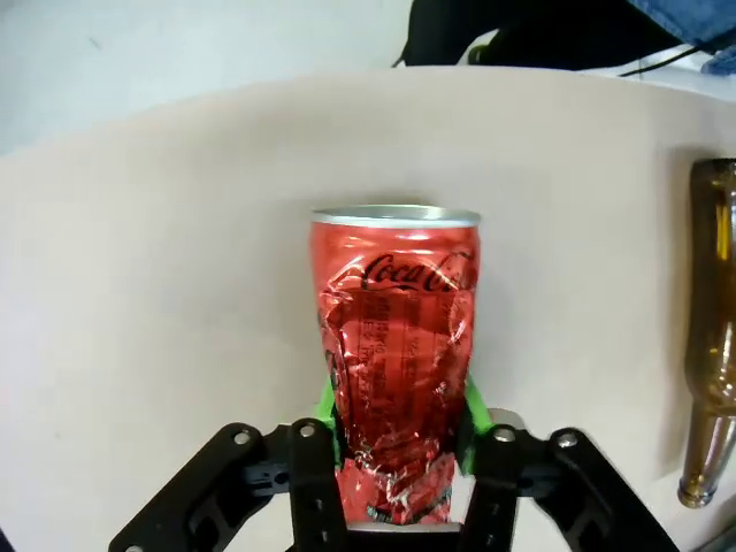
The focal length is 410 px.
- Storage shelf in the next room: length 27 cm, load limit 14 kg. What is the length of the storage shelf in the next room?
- 27 cm
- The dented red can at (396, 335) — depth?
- 113mm
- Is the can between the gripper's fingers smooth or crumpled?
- It is crumpled and dented.
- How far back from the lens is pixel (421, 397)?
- 118mm
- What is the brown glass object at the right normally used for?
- Holding drinks
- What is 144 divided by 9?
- 16
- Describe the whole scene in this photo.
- A black gripper with green parts on its fingers is holding a red Coca-Cola can over a pale, round-edged surface. A brown glass bottle lies at the right edge. Part of a person in dark clothing, and some blue denim, can be seen at the top.
